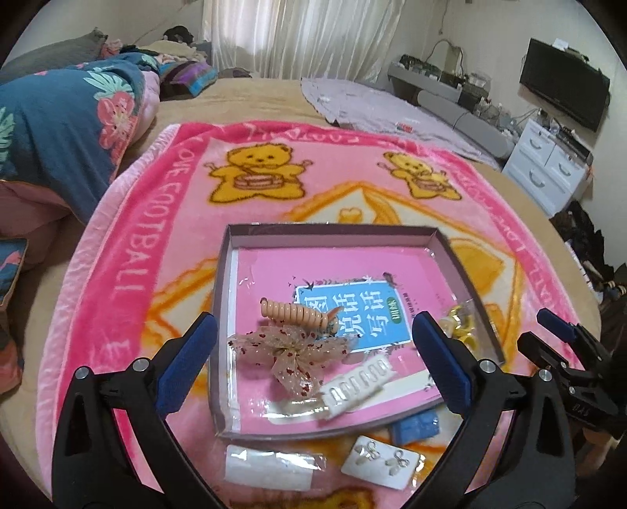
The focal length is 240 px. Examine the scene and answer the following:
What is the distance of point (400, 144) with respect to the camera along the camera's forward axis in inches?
24.60

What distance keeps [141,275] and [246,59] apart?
8.419ft

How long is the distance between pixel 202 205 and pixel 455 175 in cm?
63.9

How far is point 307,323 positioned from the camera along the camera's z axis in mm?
213

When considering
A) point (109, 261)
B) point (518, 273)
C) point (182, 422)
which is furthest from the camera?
point (518, 273)

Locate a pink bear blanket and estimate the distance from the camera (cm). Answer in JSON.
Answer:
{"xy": [129, 250], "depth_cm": 26.7}

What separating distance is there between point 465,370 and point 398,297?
0.223m

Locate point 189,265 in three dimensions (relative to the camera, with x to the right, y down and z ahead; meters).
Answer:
(-0.152, 0.020, 0.272)

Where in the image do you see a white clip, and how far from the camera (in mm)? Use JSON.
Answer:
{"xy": [358, 381], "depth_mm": 171}

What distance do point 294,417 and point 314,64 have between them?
279.0 cm

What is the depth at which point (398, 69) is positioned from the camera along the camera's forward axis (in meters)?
2.058

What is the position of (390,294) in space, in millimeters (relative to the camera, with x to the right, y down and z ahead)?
(95, 55, 280)

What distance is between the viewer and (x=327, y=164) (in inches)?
18.99

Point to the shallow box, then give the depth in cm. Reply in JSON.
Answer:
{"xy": [225, 274], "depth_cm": 25.2}

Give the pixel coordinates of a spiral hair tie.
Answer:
[292, 312]

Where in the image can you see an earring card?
(380,461)

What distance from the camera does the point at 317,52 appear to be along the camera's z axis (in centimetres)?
190.3

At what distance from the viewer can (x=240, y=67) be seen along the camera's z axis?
1.818 m

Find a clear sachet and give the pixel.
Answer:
[274,467]

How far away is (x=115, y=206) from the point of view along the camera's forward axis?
0.959 feet

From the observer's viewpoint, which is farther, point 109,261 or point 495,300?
point 495,300

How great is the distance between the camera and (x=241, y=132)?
1.670 ft

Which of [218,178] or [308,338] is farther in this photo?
[218,178]
